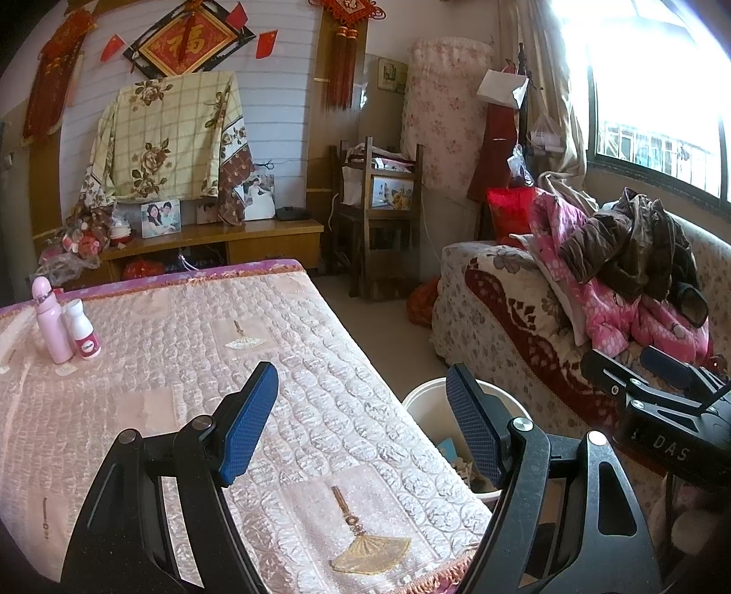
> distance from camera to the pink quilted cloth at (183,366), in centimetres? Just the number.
37.4
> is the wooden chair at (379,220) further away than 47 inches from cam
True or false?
True.
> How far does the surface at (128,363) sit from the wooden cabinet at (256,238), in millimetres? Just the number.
1154
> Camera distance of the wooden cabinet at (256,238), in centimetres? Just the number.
140.7
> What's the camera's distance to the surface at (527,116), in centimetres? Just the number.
113.5
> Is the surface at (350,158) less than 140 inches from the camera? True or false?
True.
